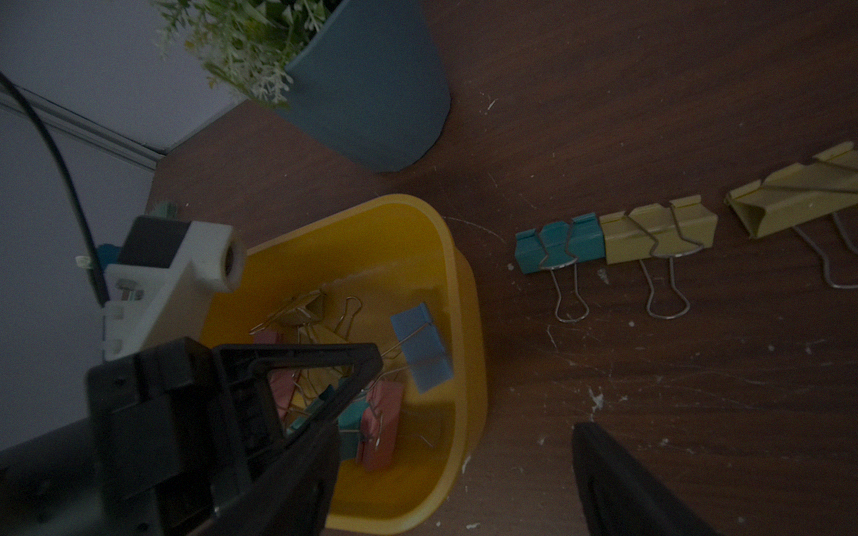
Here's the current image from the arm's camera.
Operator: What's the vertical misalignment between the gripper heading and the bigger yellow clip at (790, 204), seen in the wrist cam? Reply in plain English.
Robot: A correction of 2 in up.
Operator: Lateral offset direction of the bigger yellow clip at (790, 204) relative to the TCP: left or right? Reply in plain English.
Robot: Right, as far as I can tell.
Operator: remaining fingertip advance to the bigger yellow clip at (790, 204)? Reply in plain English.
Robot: 3 in forward.
